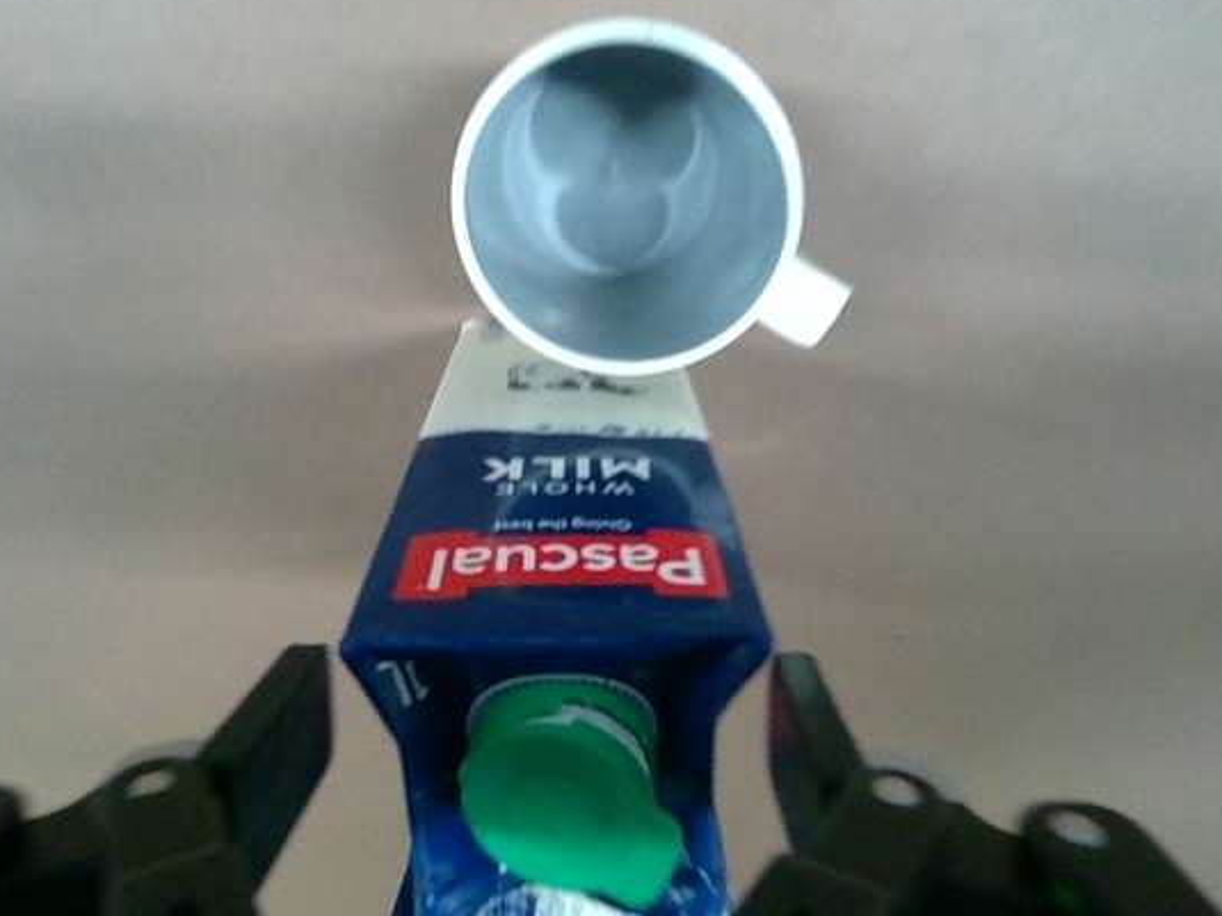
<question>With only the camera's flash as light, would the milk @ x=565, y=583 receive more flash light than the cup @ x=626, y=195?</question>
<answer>yes</answer>
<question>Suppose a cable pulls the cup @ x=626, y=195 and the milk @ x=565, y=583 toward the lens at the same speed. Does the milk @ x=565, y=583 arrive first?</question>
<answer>yes</answer>
